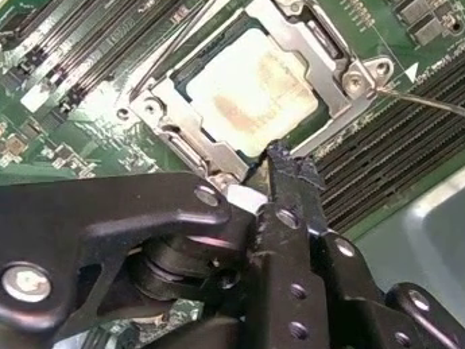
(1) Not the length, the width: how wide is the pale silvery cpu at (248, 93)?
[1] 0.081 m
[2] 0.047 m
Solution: [2]
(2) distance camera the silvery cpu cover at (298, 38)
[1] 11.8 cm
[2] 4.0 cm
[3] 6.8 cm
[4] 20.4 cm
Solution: [4]
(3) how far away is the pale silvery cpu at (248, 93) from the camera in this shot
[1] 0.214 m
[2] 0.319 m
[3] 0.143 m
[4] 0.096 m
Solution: [1]
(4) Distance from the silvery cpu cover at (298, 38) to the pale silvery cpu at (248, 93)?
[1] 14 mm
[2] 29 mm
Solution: [2]
